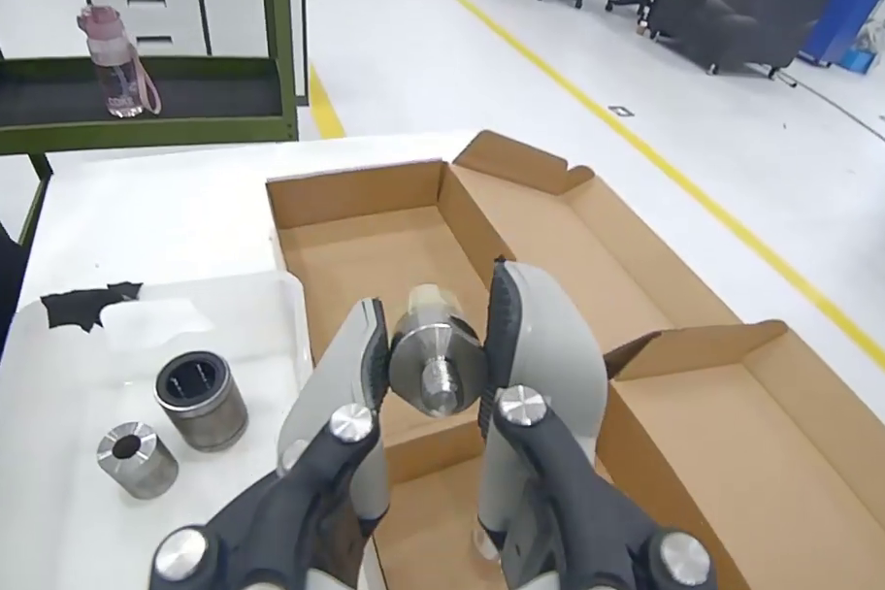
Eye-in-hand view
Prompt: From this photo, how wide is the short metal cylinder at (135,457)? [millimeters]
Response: The real-world width of the short metal cylinder at (135,457) is close to 39 mm.

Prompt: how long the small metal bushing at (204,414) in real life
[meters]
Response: Tip to tip, the small metal bushing at (204,414) measures about 0.080 m.

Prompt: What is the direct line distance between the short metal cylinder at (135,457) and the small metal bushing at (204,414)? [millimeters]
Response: The estimated distance from the small metal bushing at (204,414) to the short metal cylinder at (135,457) is 50 mm.

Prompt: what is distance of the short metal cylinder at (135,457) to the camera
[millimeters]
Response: The short metal cylinder at (135,457) is at a depth of 305 mm.

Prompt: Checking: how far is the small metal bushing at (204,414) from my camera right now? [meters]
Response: The small metal bushing at (204,414) has a depth from the camera of 0.323 m.

